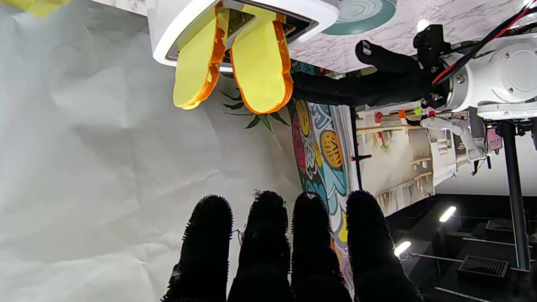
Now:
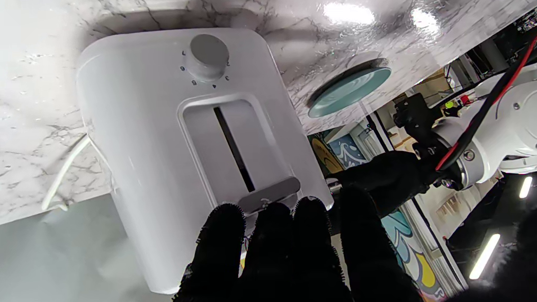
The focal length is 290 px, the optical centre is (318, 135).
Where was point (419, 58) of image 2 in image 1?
[419, 20]
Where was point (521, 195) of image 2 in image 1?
[441, 219]
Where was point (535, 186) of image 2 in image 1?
[455, 216]
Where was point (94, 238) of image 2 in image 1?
[57, 63]
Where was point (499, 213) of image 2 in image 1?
[417, 229]
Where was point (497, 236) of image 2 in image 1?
[408, 244]
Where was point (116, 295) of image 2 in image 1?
[63, 123]
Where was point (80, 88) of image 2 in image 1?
out of view
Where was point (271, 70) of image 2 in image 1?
out of view
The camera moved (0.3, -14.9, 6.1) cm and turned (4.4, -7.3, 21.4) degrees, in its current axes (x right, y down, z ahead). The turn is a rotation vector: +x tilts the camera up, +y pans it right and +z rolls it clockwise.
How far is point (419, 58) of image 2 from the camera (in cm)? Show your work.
Match in image 1: (419, 20)
Lens distortion: small
Without the rotation = (419, 20) rotated by (-4.4, 7.3, -21.4) degrees = (411, 5)
Shift in y = 5 - 58 = -53 px
Pixels from centre = 5 - 135 = -130 px
Depth = (focal length * move down - pixels from centre * move ahead) / shift = (290 * (-14.9) - (-130) * 6.1) / (-53) = (-4321 - (-793)) / (-53) = -3528 / (-53) = 66.6 cm
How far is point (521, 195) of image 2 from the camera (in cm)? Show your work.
Match in image 1: (441, 219)
Lens distortion: small
Without the rotation = (441, 219) rotated by (-4.4, 7.3, -21.4) degrees = (519, 187)
Shift in y = 187 - 195 = -8 px, too small to triangulate
Depth ~ 458.6 cm
